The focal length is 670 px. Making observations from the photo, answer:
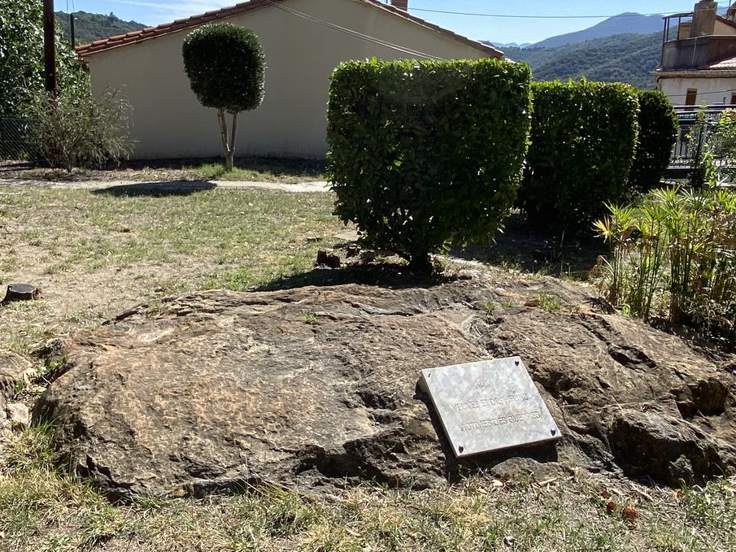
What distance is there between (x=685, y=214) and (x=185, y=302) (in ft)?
11.5

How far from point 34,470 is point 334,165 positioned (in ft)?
12.7

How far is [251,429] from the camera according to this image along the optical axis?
3.08 metres

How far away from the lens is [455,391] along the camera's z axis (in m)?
3.41

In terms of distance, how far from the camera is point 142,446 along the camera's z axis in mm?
2935

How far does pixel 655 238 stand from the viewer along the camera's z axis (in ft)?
15.9

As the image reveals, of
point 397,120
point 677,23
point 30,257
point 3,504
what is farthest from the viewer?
point 677,23

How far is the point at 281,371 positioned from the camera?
3.51 meters

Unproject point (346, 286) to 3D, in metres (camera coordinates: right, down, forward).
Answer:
(-0.15, 0.07, 4.77)

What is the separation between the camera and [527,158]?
867cm

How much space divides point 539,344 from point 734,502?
3.93 ft

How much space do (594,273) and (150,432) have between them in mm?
4010

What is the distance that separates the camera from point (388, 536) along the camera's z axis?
2719 millimetres

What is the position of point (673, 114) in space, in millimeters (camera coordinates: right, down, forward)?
(4582, -2438, 10264)

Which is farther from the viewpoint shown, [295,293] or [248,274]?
[248,274]

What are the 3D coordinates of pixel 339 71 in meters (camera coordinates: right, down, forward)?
(-0.25, -1.82, 5.88)

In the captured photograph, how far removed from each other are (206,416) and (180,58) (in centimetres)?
1634

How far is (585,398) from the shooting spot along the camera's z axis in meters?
3.62

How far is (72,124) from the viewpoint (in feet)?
47.4

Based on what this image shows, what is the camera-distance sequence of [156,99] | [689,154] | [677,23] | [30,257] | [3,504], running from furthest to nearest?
[677,23]
[156,99]
[689,154]
[30,257]
[3,504]

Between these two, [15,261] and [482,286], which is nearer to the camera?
[482,286]

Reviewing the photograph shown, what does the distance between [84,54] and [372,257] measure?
13615 mm

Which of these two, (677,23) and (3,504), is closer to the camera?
(3,504)
